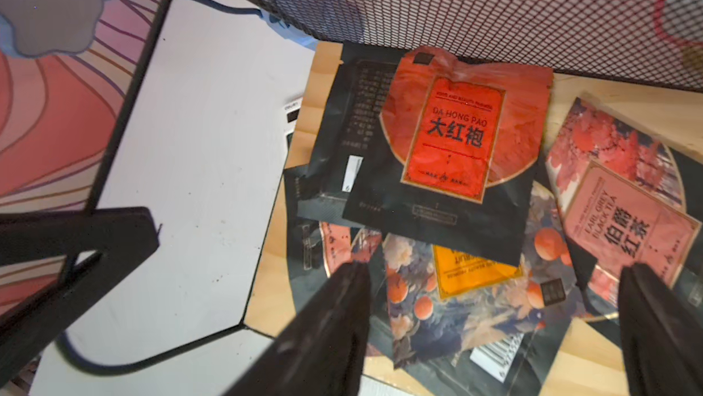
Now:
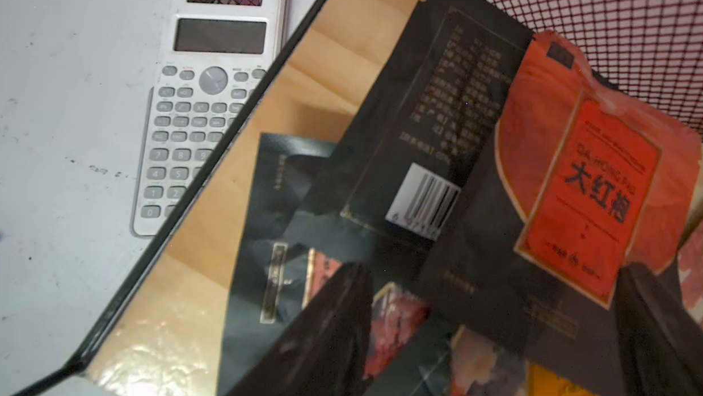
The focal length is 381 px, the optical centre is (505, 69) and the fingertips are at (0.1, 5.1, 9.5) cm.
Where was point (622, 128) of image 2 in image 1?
[469, 87]
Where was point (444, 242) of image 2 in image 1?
[358, 189]
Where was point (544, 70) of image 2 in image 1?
[411, 72]
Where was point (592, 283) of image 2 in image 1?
[462, 188]
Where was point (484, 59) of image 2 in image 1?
[385, 81]
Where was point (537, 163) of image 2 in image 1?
[408, 128]
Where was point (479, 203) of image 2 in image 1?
[376, 162]
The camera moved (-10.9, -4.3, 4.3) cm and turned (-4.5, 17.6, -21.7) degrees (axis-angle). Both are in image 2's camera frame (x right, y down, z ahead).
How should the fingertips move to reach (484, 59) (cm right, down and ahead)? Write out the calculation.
Same point in image 1: (385, 81)
Lens distortion: small
Without the rotation = (385, 81) rotated by (4.5, -17.6, 21.7) degrees = (251, -26)
Disparity in x = 251 - 484 = -233 px
Pixels from centre = 251 - 505 = -254 px
Depth = (focal length * move right - pixels from centre * move ahead) / disparity = (381 * (-10.9) - (-254) * 4.3) / (-233) = (-4152.9 - (-1092.2)) / (-233) = -3060.7 / (-233) = 13.1 cm
Right of the camera = (x - centre x) * depth / focal length = (484 - 505) * 13.1 / 381 = -0.7 cm
Down from the camera = (y - centre y) * depth / focal length = (59 - 69) * 13.1 / 381 = -0.3 cm
From the fingertips = (right, down, depth) - fingertips = (-0.7, -0.3, 13.1) - (0.1, 5.1, 9.5) = (-0.8, -5.4, 3.6) cm
Would closing now pinch that exact spot? no
